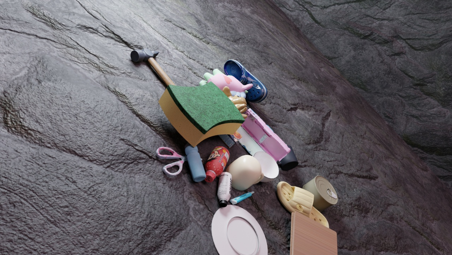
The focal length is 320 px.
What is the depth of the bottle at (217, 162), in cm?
102.3
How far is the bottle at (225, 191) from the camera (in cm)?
99.7
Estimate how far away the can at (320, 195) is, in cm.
130.4
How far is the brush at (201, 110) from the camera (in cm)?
106.9
